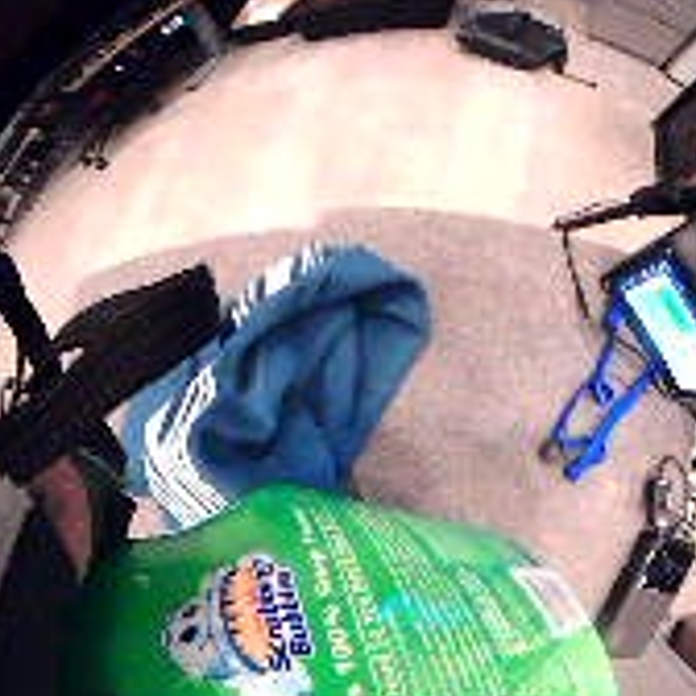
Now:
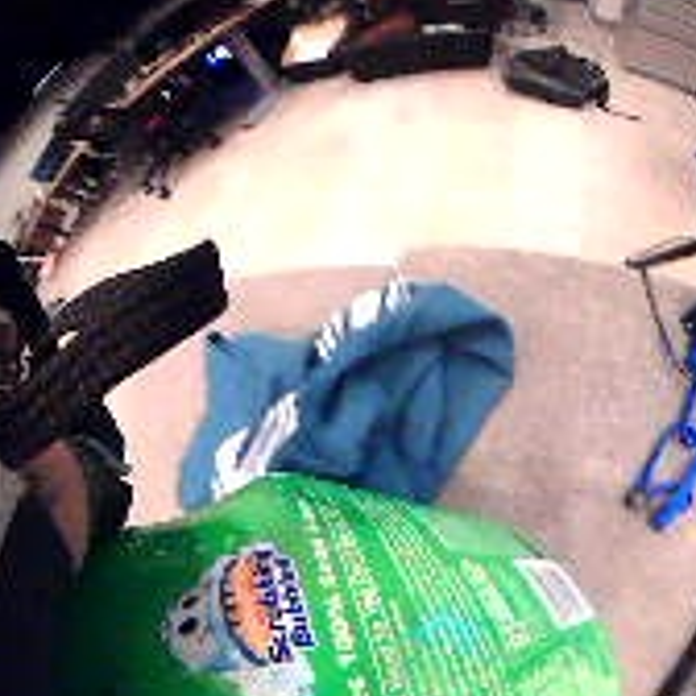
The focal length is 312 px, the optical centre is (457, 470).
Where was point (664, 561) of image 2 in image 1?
[581, 509]
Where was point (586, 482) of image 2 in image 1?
[499, 436]
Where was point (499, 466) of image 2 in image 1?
[413, 422]
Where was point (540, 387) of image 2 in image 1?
[455, 345]
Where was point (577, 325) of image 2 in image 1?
[493, 285]
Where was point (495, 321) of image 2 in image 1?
[409, 282]
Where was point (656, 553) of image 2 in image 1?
[572, 502]
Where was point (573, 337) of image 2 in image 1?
[488, 297]
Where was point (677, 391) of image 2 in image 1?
[591, 348]
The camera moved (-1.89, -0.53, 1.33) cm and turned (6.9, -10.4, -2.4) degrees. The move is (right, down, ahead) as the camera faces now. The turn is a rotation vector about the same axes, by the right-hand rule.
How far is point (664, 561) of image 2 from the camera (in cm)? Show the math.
In image 1: (581, 509)
Lens distortion: too large to triangulate
Depth ≈ 23.7 cm
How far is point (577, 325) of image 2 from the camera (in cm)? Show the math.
In image 1: (493, 285)
Lens distortion: too large to triangulate
Depth ≈ 23.6 cm
